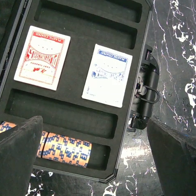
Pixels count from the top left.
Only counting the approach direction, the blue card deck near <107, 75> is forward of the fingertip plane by 13.0 cm.
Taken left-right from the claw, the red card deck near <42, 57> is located 8.2 cm to the left.
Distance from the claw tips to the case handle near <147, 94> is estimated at 21.0 cm.
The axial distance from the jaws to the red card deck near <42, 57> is 14.3 cm.
